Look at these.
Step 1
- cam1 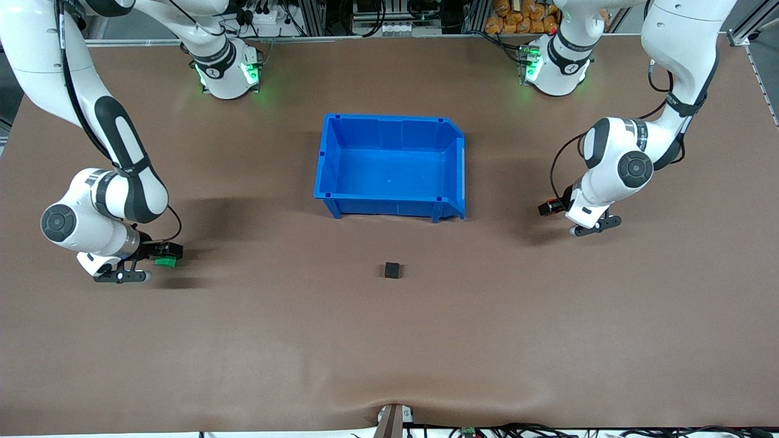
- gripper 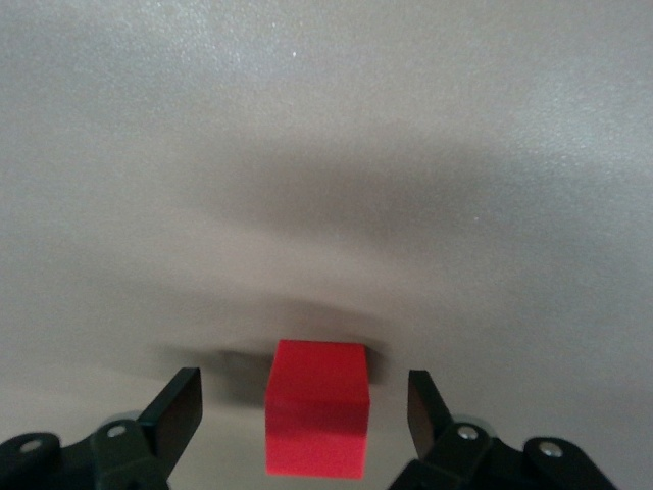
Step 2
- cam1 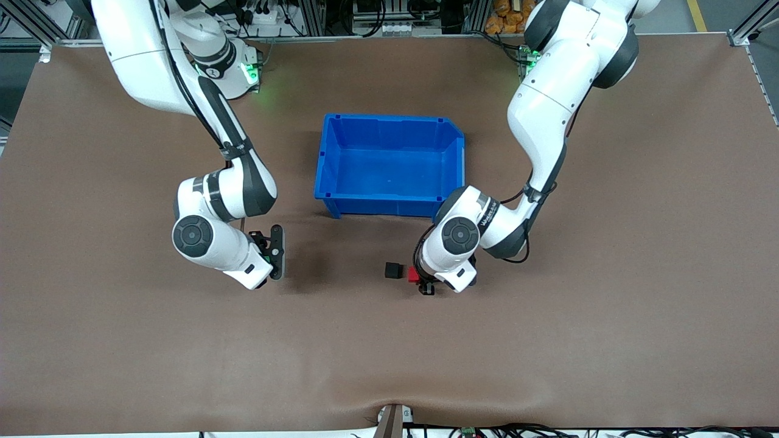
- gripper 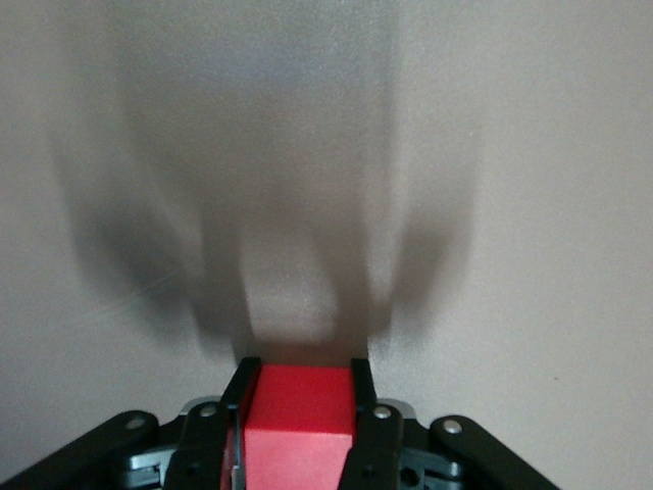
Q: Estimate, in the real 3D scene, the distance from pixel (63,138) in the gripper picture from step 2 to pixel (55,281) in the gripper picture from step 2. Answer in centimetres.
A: 5.4 cm
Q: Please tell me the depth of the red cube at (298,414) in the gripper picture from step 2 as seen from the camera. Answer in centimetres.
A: 12.9 cm
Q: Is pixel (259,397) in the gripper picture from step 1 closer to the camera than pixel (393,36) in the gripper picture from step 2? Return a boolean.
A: false
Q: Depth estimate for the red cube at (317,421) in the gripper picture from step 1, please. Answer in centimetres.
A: 13.0 cm
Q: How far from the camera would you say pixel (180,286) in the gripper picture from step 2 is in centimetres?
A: 14.9 cm
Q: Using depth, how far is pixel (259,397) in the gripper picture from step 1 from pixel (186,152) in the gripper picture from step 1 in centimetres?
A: 10.3 cm
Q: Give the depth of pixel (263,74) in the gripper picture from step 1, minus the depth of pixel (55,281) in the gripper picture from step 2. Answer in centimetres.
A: -2.2 cm
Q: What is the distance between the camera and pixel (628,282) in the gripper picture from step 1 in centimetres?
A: 14.7 cm
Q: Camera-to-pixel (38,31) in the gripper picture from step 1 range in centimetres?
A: 12.3 cm
